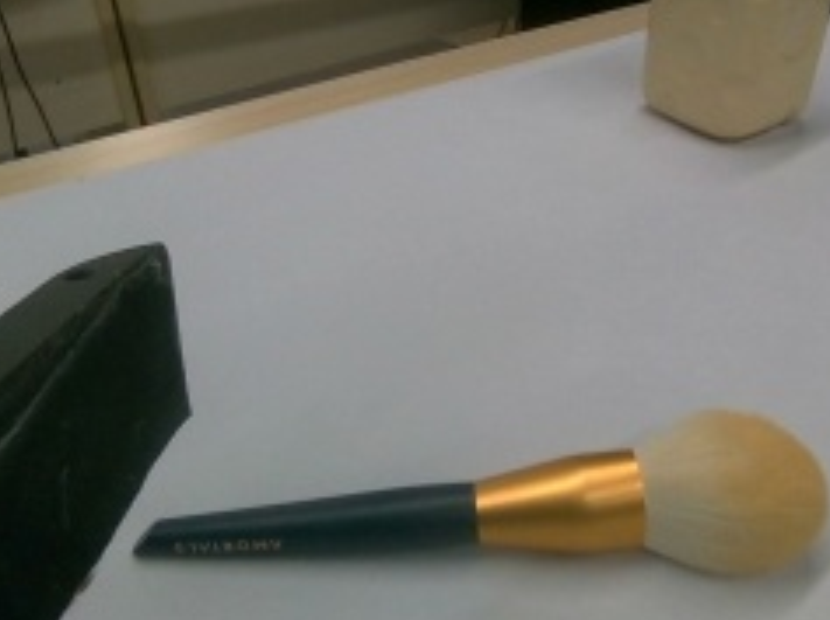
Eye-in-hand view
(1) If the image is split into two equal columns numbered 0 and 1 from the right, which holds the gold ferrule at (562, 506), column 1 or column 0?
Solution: column 0
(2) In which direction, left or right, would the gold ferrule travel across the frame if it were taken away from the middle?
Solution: right
